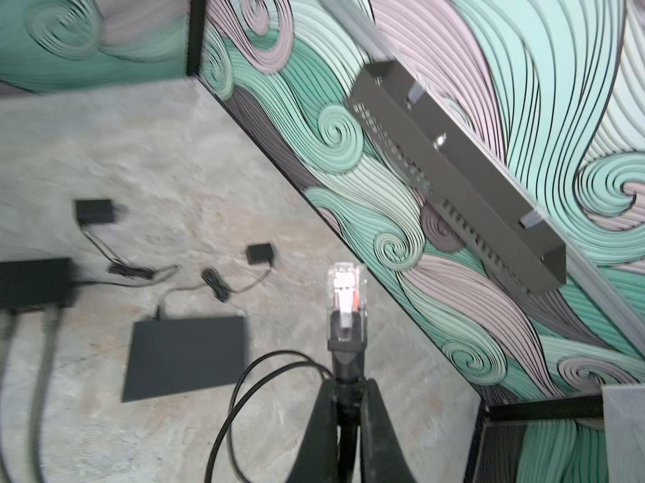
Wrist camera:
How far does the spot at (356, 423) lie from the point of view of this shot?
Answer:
3.1 inches
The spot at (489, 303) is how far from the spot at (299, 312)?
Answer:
16.7 inches
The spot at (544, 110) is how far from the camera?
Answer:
14.9 inches
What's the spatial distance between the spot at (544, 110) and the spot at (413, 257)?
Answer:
14.6 inches
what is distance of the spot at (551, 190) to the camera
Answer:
16.4 inches
